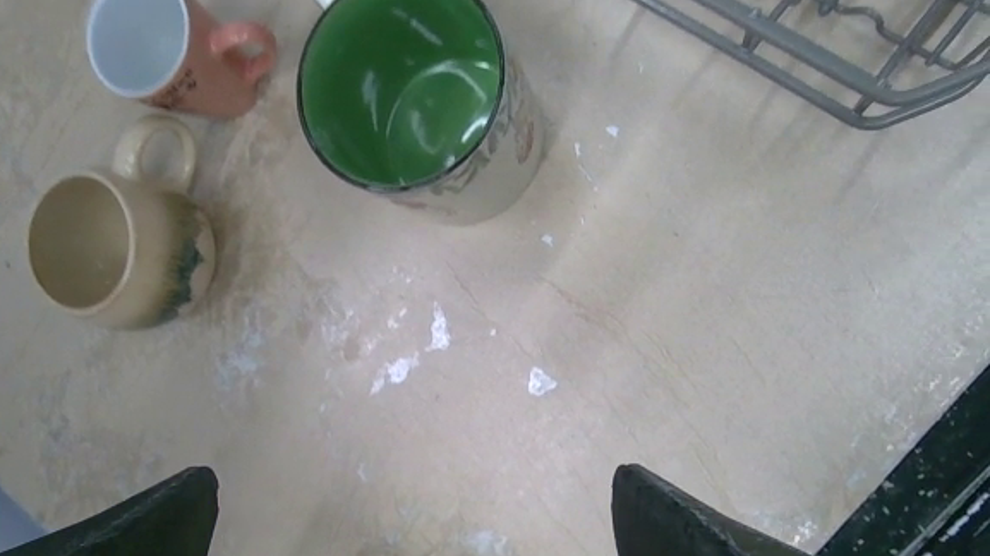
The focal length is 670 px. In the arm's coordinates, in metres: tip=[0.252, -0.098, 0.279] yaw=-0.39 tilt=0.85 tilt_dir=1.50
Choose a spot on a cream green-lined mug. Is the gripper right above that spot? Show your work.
Cream green-lined mug: pixel (416, 102)
Spot straight below the gripper: (578, 397)
Offset right in the picture ≈ -0.095 m
Offset up in the picture ≈ 0.177 m
Picture right, in the arm's axes = (cos(yaw), sin(yaw)) = (cos(-0.39), sin(-0.39)) = (0.925, -0.380)
Picture up, in the arm's axes = (-sin(yaw), cos(yaw)) = (0.380, 0.925)
Move = offset right × picture right + offset up × picture up = -0.095 × (0.925, -0.380) + 0.177 × (0.380, 0.925) = (-0.021, 0.200) m
New position = tip + move = (0.252, -0.098) + (-0.021, 0.200) = (0.231, 0.102) m
Length of the move = √((-0.021)² + 0.200²) = 0.201 m
Lined up (within 0.02 m)? 0.201 ≥ 0.02, so no
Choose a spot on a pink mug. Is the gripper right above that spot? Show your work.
Pink mug: pixel (160, 54)
Spot straight below the gripper: (578, 397)
Offset right in the picture ≈ -0.237 m
Offset up in the picture ≈ 0.202 m
Picture right, in the arm's axes = (cos(yaw), sin(yaw)) = (cos(-0.39), sin(-0.39)) = (0.925, -0.380)
Picture up, in the arm's axes = (-sin(yaw), cos(yaw)) = (0.380, 0.925)
Move = offset right × picture right + offset up × picture up = -0.237 × (0.925, -0.380) + 0.202 × (0.380, 0.925) = (-0.142, 0.277) m
New position = tip + move = (0.252, -0.098) + (-0.142, 0.277) = (0.110, 0.179) m
Length of the move = √((-0.142)² + 0.277²) = 0.311 m
Lined up (within 0.02 m)? 0.311 ≥ 0.02, so no
